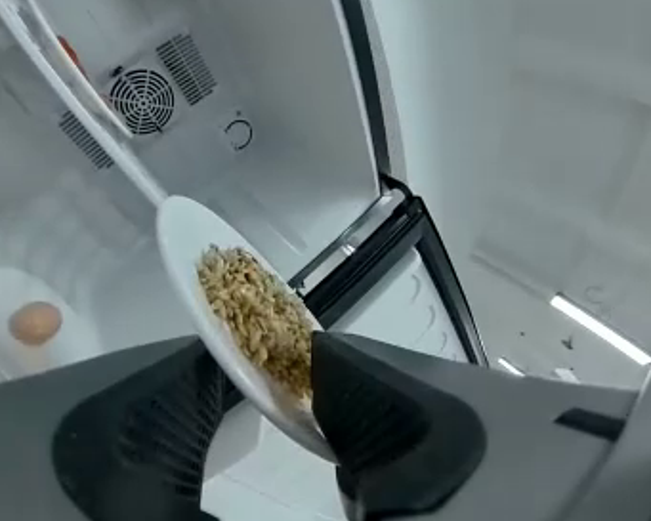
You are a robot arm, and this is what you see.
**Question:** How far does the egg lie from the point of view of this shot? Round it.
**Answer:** The egg sits about 20 centimeters away.

